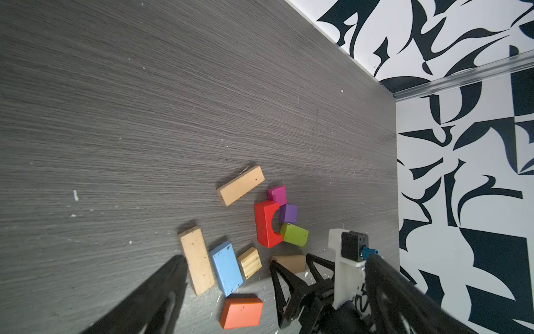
[request] Suppose the picture is drawn on a screen starting at its bottom row. Which shows up first, the rectangular orange wooden block near (x=242, y=311) or the magenta cube near (x=275, y=193)?
[reply] the rectangular orange wooden block
[request] If the items were numbered upward starting from the bottom of the picture, which of the magenta cube near (x=275, y=193) or the rectangular orange wooden block near (x=242, y=311) gets the larger number?
[reply] the magenta cube
